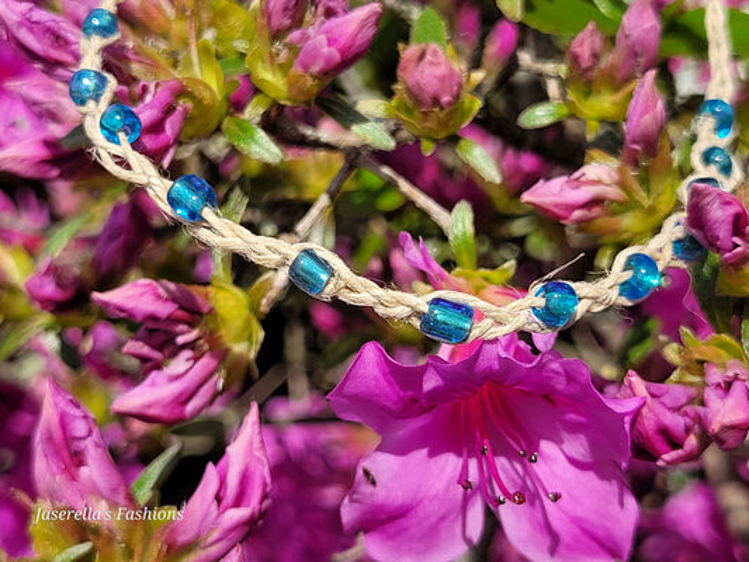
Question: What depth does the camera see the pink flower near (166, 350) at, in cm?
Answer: Estimated at 17.4 centimetres.

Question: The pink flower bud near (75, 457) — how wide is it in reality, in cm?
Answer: Roughly 0.9 centimetres.

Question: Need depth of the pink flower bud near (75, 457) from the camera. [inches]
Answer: Depth: 6.5 inches.

